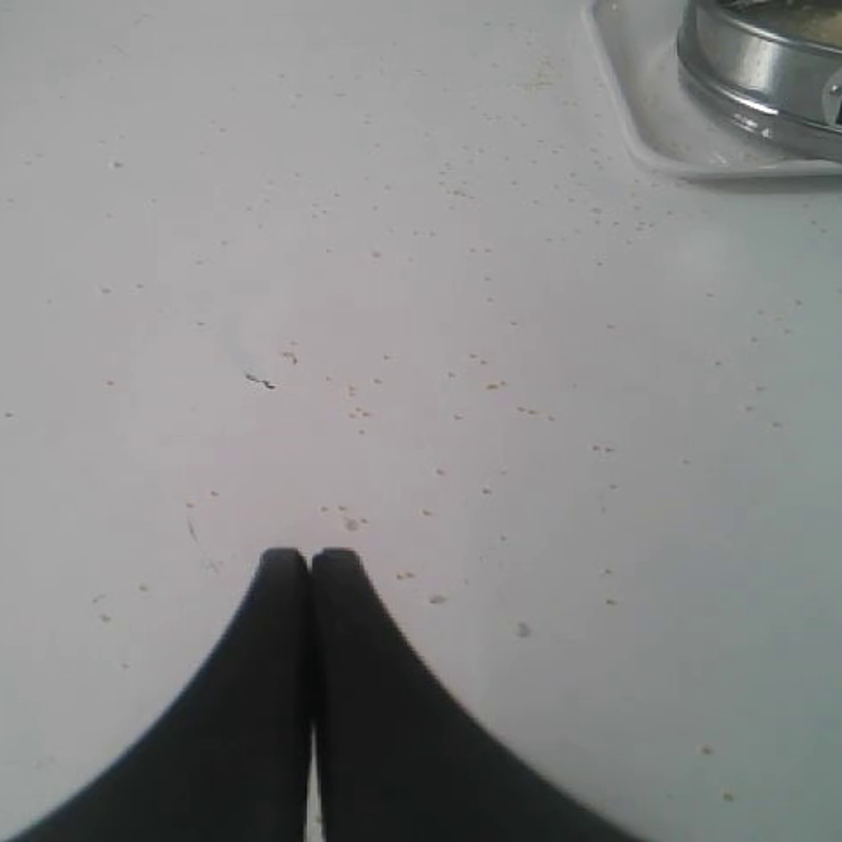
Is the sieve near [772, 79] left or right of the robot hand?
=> Right.
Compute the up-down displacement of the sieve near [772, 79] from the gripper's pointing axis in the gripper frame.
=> Up by 0.062 metres.
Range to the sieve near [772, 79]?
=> Around 0.369 metres.
